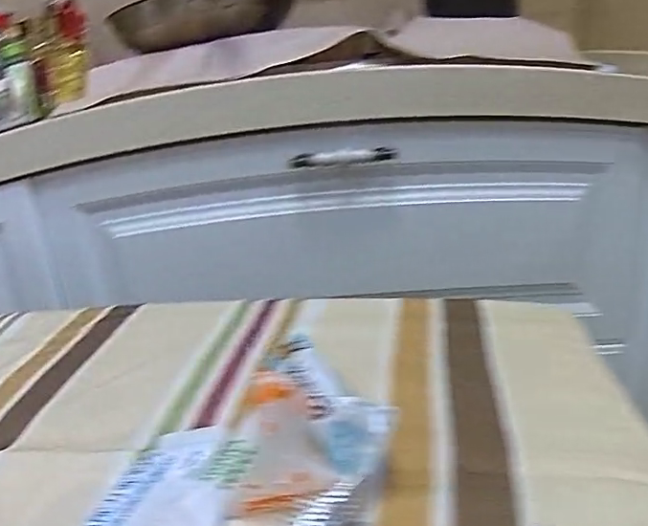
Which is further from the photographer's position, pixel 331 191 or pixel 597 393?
pixel 331 191

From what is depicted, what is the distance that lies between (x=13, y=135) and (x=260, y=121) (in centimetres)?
30.5

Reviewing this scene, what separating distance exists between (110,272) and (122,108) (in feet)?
0.688

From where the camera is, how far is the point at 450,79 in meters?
0.626

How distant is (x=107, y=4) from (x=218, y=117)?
70.1 centimetres

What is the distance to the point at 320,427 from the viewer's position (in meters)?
0.252

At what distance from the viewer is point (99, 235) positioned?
703mm

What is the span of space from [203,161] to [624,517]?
1.909ft

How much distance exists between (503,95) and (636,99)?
0.559 ft

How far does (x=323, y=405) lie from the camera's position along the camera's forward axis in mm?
267

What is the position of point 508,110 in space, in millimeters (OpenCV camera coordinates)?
(205, -182, 635)

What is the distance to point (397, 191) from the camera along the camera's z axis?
0.686m

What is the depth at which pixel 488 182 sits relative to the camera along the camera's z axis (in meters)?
0.682

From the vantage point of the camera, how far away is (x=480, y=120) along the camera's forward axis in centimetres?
65.2

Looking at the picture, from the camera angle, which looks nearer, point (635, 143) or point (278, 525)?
point (278, 525)

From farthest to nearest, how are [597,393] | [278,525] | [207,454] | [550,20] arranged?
[550,20] > [597,393] > [207,454] > [278,525]

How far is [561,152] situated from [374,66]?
242 mm

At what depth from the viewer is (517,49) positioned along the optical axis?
0.735m

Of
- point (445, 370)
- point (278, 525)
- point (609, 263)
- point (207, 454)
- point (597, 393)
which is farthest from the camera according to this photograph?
point (609, 263)

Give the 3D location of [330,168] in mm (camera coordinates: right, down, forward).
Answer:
(7, -110, 677)

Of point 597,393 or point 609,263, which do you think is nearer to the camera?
point 597,393

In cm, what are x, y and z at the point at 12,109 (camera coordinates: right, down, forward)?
(-46.4, -25.7, 78.6)

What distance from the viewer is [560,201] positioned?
687 mm
